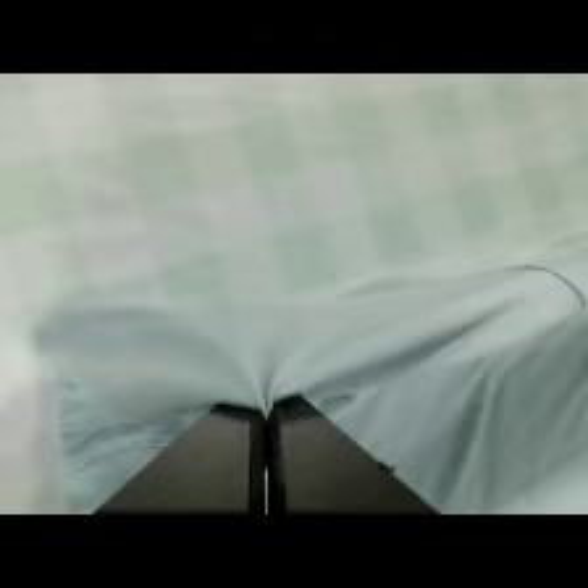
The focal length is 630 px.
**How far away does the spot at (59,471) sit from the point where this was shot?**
Around 0.330 meters.

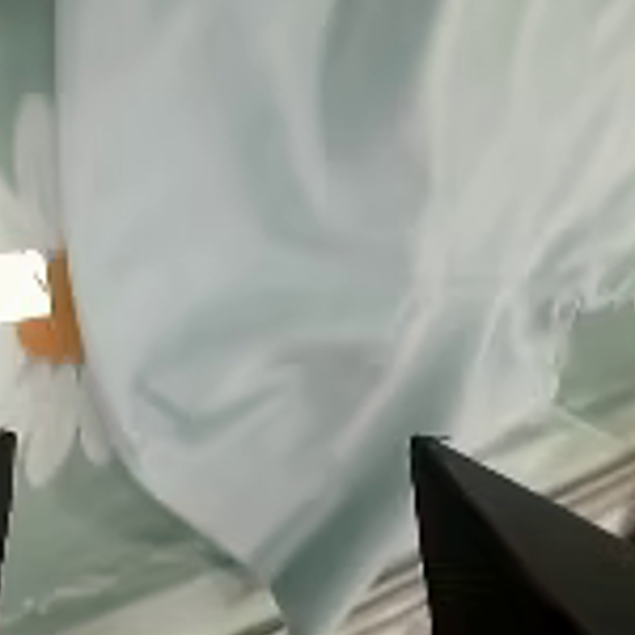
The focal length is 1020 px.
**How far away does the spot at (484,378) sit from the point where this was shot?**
Around 0.429 meters.

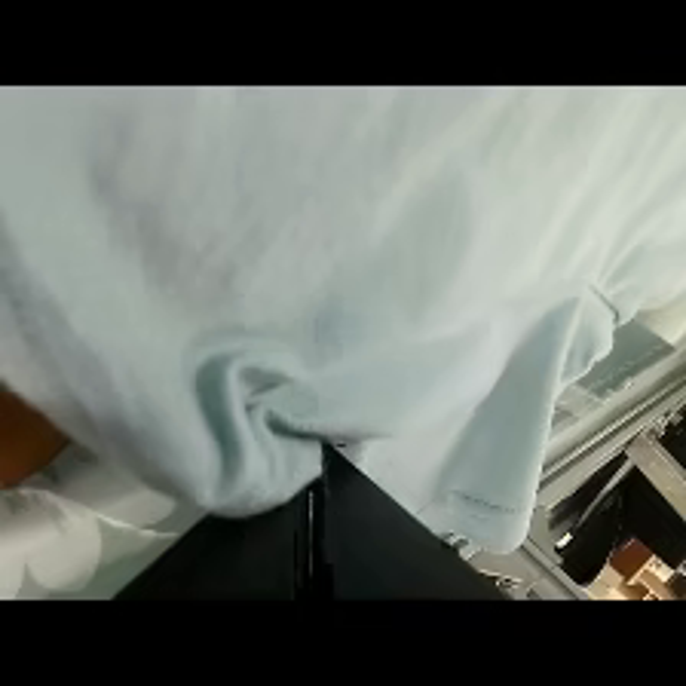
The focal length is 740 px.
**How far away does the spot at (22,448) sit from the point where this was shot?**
Around 0.108 meters.

